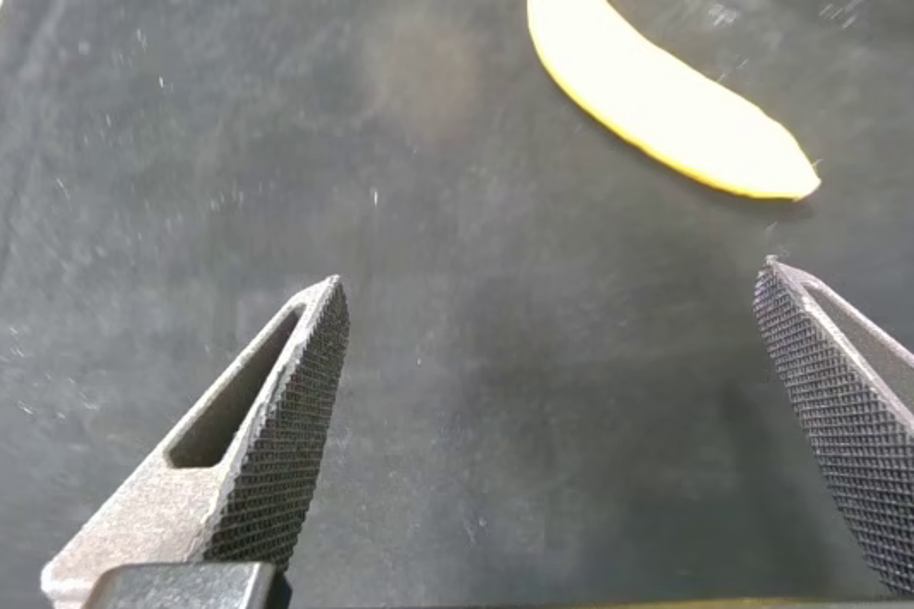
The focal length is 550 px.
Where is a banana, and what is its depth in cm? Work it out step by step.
Location: (675, 113)
Edge pixels: (637, 146), (690, 68)
Apparent size = √((690 - 637)² + (146 - 68)²) = 94 px
Actual size ≈ 4.0 cm
Depth = focal length · actual size / apparent size = 550 · 4.0 / 94 = 23.4 cm
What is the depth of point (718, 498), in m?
0.195
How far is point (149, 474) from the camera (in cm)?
7.4
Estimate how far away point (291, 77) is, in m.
0.295
